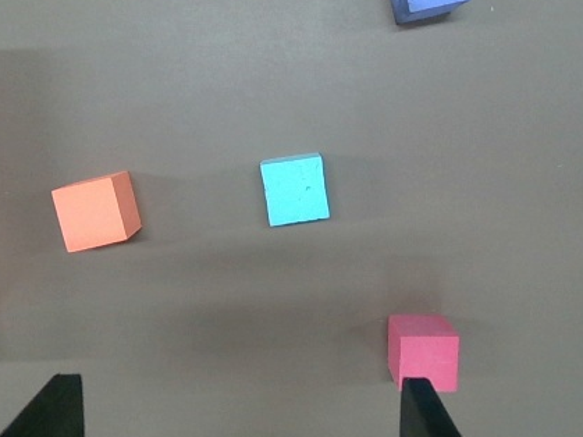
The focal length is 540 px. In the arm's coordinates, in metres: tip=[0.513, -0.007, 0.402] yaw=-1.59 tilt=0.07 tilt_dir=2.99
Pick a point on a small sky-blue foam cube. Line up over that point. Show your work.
Small sky-blue foam cube: at (294, 183)
Going straight down, the gripper lands at: (271, 195)
Gap right in the image ≈ 0.023 m
Gap up in the image ≈ 0.011 m
Image right, in the arm's axes = (cos(yaw), sin(yaw)) = (cos(-1.59), sin(-1.59)) = (-0.019, -1.000)
Image up, in the arm's axes = (-sin(yaw), cos(yaw)) = (1.000, -0.019)
Move = gap right * image right + gap up * image up = 0.023 * (-0.019, -1.000) + 0.011 * (1.000, -0.019) = (0.011, -0.023) m
Target = tip + move = (0.513, -0.007) + (0.011, -0.023) = (0.524, -0.030) m
Length of the move = sqrt(0.011^2 + (-0.023)^2) = 0.025 m
Lined up to begin with (within 0.02 m)? 0.025 >= 0.02, so no
